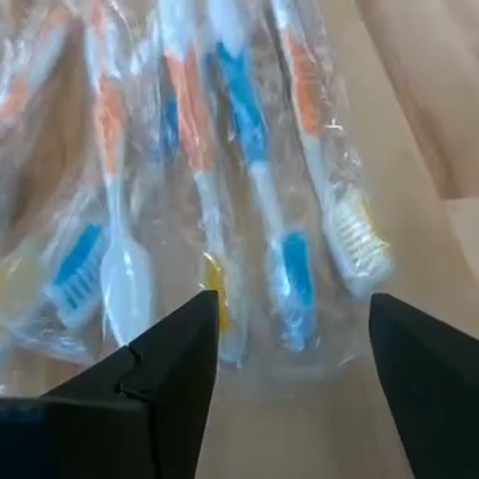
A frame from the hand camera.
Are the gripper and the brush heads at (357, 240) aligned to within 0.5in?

no

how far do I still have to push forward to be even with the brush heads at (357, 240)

0.038m.

